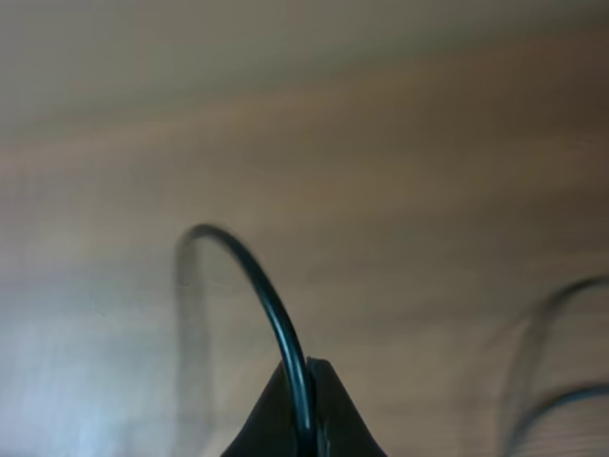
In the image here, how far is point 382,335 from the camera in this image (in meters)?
0.29

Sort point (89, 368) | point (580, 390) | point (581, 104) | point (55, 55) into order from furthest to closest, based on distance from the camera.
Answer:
1. point (55, 55)
2. point (581, 104)
3. point (89, 368)
4. point (580, 390)

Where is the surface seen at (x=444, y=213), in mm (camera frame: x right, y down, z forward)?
(115, -12, 335)

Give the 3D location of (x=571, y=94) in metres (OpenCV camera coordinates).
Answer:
(0.248, -0.124, 0.377)

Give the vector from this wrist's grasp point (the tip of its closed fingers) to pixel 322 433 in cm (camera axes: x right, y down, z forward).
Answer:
(0.2, -0.4, -3.3)

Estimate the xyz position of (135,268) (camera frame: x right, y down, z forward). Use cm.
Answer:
(-14.8, 3.5, 36.0)

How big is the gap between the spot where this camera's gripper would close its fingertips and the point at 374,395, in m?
0.20

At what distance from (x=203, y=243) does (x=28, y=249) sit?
0.589ft

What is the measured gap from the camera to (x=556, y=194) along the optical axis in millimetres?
327

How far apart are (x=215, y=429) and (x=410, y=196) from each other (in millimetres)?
234

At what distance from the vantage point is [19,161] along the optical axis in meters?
0.47

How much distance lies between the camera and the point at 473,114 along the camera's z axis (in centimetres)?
38.5

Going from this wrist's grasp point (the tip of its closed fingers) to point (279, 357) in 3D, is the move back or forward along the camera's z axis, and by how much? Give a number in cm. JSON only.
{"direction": "forward", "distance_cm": 20.1}

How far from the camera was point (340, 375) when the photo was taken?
0.28 meters

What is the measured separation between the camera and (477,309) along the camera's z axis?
0.29 m

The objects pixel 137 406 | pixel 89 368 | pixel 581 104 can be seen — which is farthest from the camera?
pixel 581 104

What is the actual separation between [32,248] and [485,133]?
1.439 feet

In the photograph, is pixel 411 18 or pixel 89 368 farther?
pixel 411 18

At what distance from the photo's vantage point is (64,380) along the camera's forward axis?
318 mm

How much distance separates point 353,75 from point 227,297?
272mm

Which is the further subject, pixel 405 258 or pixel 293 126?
pixel 293 126

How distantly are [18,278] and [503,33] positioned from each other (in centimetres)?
54.1

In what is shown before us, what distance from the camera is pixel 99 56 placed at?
1.371ft

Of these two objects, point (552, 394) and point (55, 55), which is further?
point (55, 55)

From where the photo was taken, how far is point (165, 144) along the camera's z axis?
437 mm

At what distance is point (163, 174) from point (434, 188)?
26.2 cm

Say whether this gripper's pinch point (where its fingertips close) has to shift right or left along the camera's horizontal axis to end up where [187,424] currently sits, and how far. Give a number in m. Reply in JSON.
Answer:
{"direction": "left", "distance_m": 0.081}
